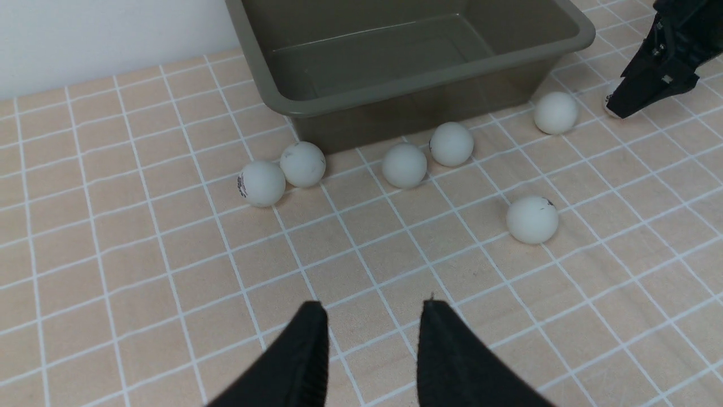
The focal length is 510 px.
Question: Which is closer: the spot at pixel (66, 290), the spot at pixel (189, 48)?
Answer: the spot at pixel (66, 290)

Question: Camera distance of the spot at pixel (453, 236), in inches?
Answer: 16.9 inches

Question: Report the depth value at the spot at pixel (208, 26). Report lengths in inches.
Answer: 21.6 inches

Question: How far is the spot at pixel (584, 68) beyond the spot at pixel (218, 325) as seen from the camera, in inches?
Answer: 7.4 inches

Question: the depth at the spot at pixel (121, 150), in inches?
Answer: 18.8 inches

